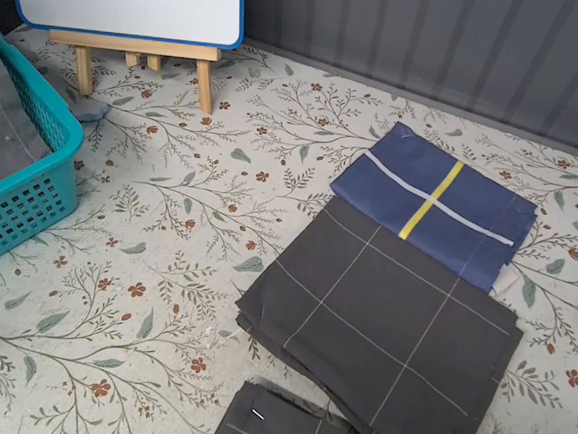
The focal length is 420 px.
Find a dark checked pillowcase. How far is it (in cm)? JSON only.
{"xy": [354, 307], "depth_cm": 41.9}
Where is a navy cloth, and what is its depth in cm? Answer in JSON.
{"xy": [465, 250], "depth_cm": 46.0}
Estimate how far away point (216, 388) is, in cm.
38.7
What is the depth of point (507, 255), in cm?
46.2
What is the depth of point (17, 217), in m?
0.426
